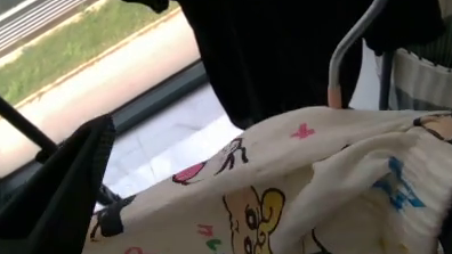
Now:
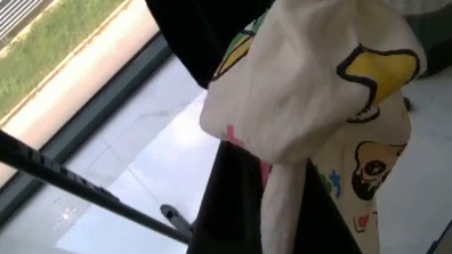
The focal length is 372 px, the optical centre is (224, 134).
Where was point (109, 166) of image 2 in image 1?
[134, 161]
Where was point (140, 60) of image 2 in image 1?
[188, 73]
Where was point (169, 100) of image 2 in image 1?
[203, 117]
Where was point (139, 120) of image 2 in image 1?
[172, 127]
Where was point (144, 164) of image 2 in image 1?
[165, 169]
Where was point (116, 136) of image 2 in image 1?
[148, 136]
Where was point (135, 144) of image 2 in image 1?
[162, 148]
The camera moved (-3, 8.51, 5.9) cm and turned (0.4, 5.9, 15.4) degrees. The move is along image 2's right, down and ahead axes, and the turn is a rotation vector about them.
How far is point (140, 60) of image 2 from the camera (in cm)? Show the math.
Same point in image 1: (188, 73)
Lens distortion: small
Without the rotation = (188, 73) rotated by (-0.4, -5.9, -15.4) degrees = (134, 92)
Parallax in y = 92 - 60 = 32 px
Pixels from centre = 92 - 134 = -42 px
Depth = (focal length × move down - pixels from centre × move ahead) / parallax = (372 × 8.51 - (-42) × 5.9) / 32 = (3165.72 - (-247.8)) / 32 = 3413.52 / 32 = 106.7 cm
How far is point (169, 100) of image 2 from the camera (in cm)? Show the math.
Same point in image 1: (203, 117)
Lens distortion: small
Without the rotation = (203, 117) rotated by (-0.4, -5.9, -15.4) degrees = (161, 131)
Parallax in y = 131 - 100 = 31 px
Pixels from centre = 131 - 134 = -3 px
Depth = (focal length × move down - pixels from centre × move ahead) / parallax = (372 × 8.51 - (-3) × 5.9) / 31 = (3165.72 - (-17.7)) / 31 = 3183.42 / 31 = 102.7 cm
